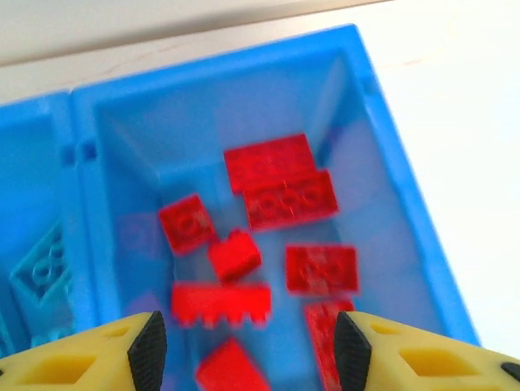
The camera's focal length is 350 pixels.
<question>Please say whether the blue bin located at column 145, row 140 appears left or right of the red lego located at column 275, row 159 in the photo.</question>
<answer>Left</answer>
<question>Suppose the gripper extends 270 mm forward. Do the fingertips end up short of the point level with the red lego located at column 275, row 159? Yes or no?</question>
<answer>No</answer>
